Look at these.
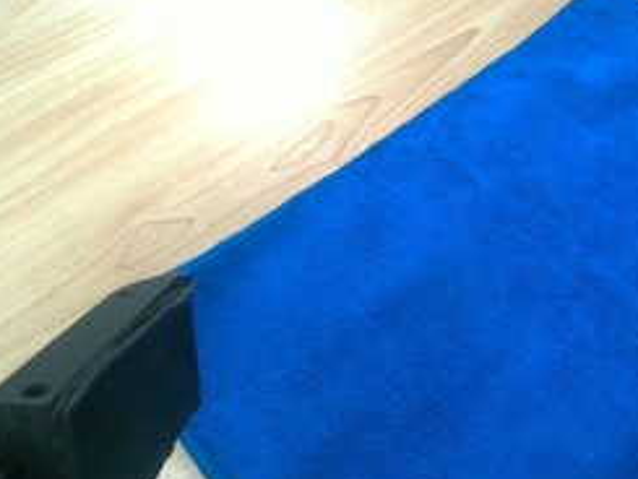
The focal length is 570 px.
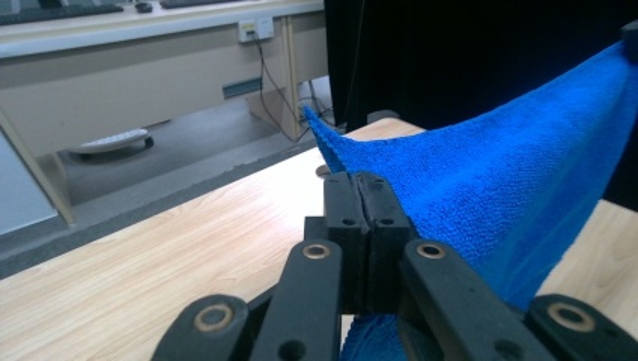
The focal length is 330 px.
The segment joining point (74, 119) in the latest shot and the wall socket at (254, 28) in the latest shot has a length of 825 mm.
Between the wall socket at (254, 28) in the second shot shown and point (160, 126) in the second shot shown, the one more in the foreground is the wall socket at (254, 28) in the second shot shown.
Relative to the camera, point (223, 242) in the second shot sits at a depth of 438 mm.
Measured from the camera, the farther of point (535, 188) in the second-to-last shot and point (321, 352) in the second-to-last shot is point (535, 188) in the second-to-last shot.
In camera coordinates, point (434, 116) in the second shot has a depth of 1536 mm.
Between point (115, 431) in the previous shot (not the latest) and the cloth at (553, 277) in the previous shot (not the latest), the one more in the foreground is point (115, 431) in the previous shot (not the latest).
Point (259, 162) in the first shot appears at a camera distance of 237 mm.
